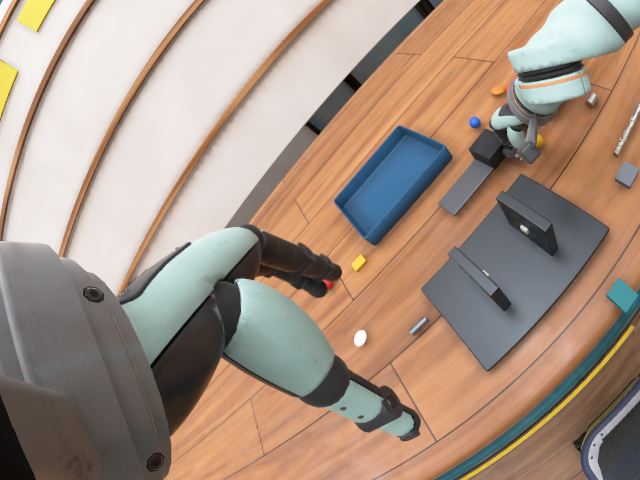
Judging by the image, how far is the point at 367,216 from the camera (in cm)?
59.7

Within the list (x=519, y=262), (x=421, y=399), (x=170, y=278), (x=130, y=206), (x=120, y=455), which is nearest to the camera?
(x=120, y=455)

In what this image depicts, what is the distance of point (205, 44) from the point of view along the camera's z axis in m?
0.80

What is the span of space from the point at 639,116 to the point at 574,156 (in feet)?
0.46

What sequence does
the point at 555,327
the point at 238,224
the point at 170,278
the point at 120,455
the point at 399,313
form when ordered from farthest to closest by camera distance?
the point at 238,224
the point at 399,313
the point at 555,327
the point at 170,278
the point at 120,455

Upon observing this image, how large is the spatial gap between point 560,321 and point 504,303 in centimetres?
7.6

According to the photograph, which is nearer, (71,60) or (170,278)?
(170,278)

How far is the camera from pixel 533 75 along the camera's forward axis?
20.2cm

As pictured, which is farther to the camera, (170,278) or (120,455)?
(170,278)

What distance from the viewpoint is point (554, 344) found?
26.0 centimetres

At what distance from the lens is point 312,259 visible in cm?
15.1

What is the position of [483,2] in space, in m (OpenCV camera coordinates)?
(0.482, -0.700, 0.619)

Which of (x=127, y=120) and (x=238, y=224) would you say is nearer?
(x=127, y=120)

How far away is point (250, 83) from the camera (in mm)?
901

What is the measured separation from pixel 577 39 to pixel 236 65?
3.152ft

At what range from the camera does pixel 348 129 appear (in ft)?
2.71

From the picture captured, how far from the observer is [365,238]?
529 mm

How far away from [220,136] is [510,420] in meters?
1.08

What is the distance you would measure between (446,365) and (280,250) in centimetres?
32.5

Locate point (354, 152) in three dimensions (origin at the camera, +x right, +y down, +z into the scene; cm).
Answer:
(8.7, -22.0, 74.5)

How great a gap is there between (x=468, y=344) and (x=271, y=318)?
0.34 m

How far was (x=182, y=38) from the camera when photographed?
761 mm

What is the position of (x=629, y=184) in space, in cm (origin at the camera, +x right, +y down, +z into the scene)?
(38.6, -6.9, 23.7)
